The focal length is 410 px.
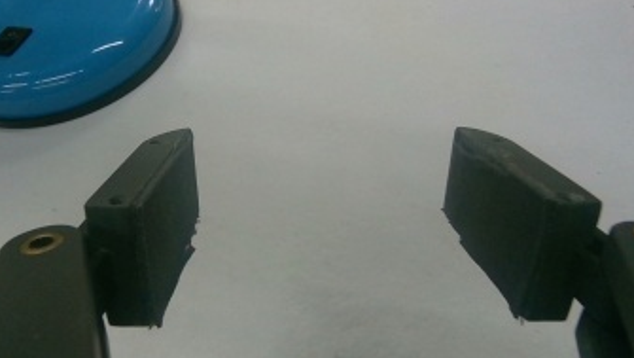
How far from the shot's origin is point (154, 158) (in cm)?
8.4

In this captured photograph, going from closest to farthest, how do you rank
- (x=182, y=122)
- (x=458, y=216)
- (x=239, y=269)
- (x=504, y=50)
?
(x=458, y=216), (x=239, y=269), (x=182, y=122), (x=504, y=50)

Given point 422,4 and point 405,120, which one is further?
point 422,4

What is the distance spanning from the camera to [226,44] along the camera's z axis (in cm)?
23.2

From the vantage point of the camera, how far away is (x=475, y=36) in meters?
0.231

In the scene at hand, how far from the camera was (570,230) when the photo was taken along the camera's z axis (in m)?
0.073

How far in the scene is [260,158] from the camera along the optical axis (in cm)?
18.8

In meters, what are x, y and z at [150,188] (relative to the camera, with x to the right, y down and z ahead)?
(-0.031, 0.002, 0.074)

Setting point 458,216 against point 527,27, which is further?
point 527,27

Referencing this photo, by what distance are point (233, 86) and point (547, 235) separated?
0.569 ft

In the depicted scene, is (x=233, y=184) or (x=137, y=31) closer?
(x=233, y=184)

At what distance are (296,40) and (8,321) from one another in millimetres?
208

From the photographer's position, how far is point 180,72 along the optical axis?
0.220 metres

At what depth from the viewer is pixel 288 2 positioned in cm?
25.2

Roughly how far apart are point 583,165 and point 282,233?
5.23 inches

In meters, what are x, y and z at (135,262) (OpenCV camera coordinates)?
(-0.032, 0.014, 0.070)

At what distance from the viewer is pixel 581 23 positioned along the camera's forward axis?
0.235 metres

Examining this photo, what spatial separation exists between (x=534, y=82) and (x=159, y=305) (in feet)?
0.678

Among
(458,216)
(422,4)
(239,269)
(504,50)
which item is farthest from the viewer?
(422,4)

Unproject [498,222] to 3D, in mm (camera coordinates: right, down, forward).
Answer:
(36, 9, 85)

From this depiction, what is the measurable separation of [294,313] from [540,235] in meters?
0.097

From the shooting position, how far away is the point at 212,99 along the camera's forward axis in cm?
20.9
